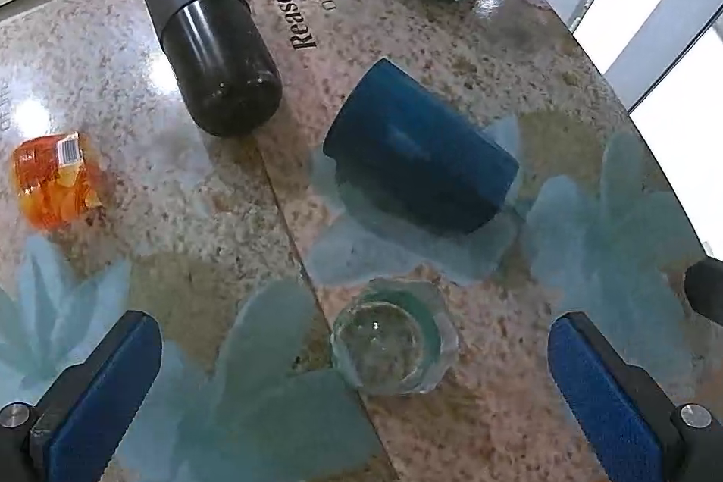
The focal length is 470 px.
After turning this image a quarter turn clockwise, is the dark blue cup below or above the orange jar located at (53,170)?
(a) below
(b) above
(a) below
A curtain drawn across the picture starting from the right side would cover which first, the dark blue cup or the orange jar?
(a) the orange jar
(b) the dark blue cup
(b) the dark blue cup
